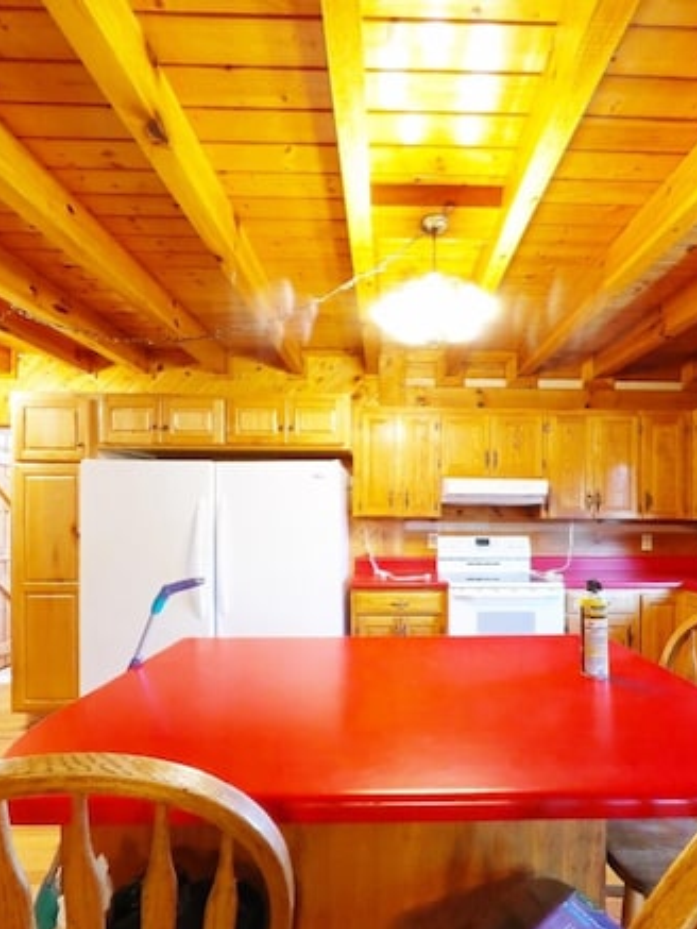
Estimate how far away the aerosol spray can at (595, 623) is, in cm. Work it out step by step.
Opposite edges: (593, 578), (595, 678)
Actual size ≈ 23.8 cm
Size in pixels = sqrt((595 - 593)^2 + (678 - 578)^2) = 100 px
Focal length ≈ 580 px
Depth = focal length * actual size / size in pixels = 580 * 23.8 / 100 = 138.0 cm
